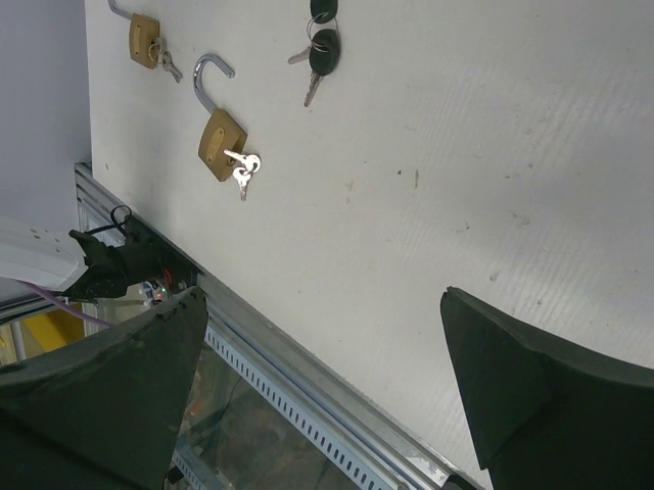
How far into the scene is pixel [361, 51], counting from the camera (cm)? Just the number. 33.0
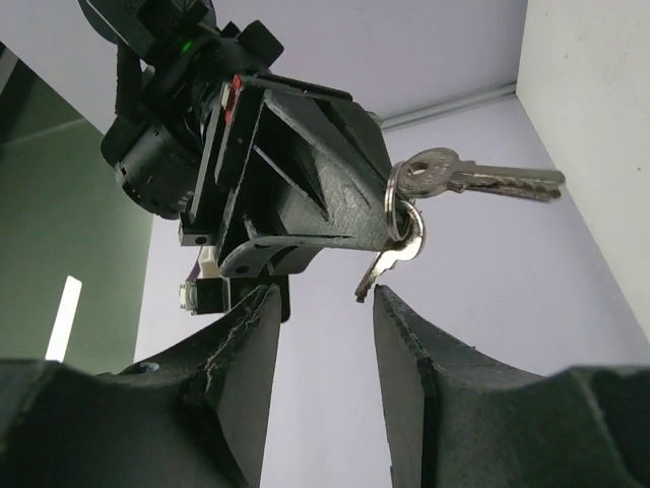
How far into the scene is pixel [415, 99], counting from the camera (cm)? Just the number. 91.1
